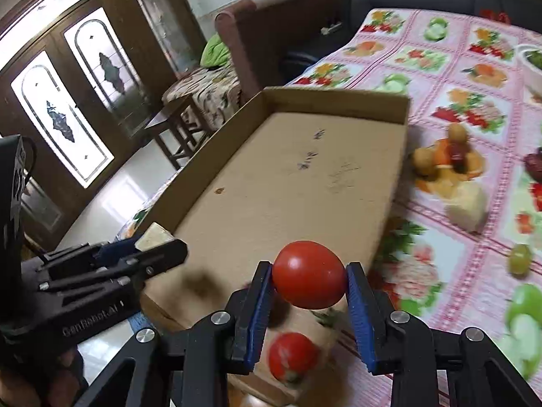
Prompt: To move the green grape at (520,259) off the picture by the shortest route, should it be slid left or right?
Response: Right

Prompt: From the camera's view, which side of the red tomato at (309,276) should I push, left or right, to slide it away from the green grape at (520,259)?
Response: Right

